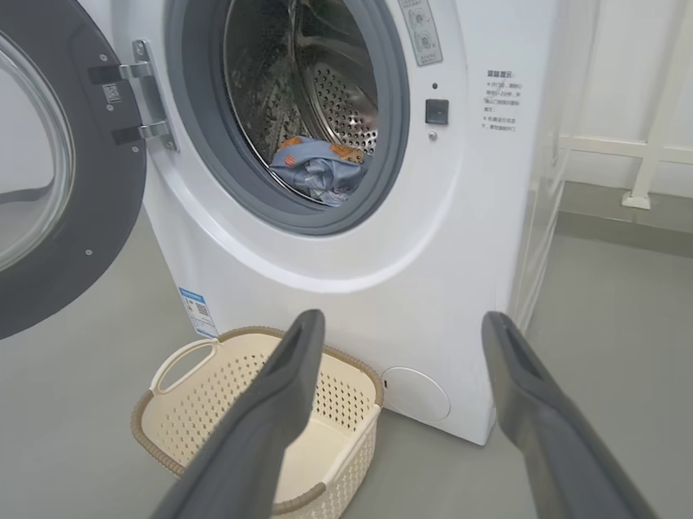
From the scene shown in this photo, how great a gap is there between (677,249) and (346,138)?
36.65 inches

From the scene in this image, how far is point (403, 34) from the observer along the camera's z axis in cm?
37.9

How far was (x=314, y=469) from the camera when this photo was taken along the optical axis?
0.584 m

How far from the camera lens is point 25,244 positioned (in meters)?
0.525

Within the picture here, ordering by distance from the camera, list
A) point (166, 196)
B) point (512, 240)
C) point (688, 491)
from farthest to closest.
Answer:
point (166, 196) > point (688, 491) > point (512, 240)

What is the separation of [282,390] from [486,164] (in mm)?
343

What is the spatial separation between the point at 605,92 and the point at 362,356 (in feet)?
3.611

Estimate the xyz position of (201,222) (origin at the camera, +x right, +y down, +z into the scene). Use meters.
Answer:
(-0.229, -0.057, 0.662)

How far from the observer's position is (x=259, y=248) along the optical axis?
640 mm

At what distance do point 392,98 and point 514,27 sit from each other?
0.132 m

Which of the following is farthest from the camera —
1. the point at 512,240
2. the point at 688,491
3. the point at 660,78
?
the point at 660,78

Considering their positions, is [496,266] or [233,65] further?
[233,65]

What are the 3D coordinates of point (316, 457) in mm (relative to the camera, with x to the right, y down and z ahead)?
(-48, 307, 605)

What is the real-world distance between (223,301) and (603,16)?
3.978 ft

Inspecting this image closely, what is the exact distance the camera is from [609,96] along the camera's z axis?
3.657ft

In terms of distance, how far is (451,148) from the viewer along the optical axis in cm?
39.7

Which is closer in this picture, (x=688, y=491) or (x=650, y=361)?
(x=688, y=491)

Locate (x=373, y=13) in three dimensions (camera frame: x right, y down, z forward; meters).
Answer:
(0.025, -0.227, 0.382)

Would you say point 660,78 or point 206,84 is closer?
point 206,84

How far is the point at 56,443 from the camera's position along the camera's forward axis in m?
0.673

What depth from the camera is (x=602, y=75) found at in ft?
3.625

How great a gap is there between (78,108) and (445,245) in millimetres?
474

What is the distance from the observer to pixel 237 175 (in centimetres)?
61.5
